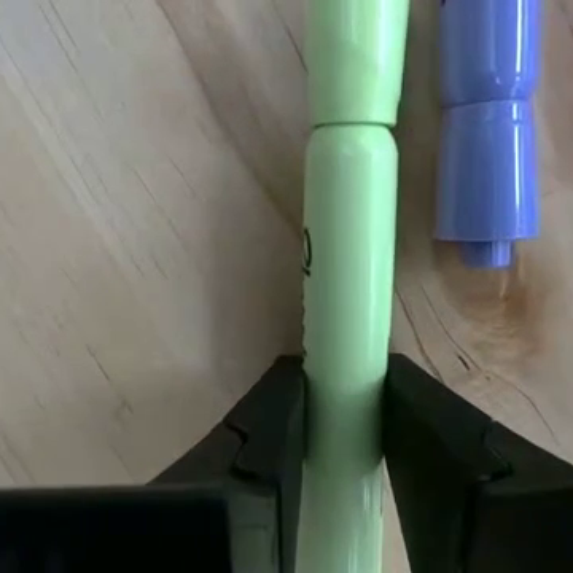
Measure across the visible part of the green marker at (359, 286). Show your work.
True span ≈ 1.3 cm
Edges: (305, 284), (391, 288)
Span in the image = √((391 − 305)² + (288 − 284)²) = 86 px
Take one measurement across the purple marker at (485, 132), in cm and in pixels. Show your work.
True span ≈ 1.2 cm
Edges: (442, 132), (533, 134)
Span in the image = √((533 − 442)² + (134 − 132)²) = 91 px
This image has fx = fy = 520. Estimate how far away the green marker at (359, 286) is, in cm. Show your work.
Distance = focal length × true span / span in the image = 520 × 1.3 / 86 = 7.9 cm
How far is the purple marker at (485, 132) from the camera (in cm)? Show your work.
Distance = focal length × true span / span in the image = 520 × 1.2 / 91 = 6.9 cm
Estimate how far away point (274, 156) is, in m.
0.077
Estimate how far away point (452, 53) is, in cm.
7.4
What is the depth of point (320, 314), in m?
0.080
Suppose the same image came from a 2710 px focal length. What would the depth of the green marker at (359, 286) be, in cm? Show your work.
Distance = focal length × true span / span in the image = 2710 × 1.3 / 86 = 41.0 cm
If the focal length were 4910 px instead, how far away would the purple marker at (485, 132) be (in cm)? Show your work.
Distance = focal length × true span / span in the image = 4910 × 1.2 / 91 = 64.7 cm
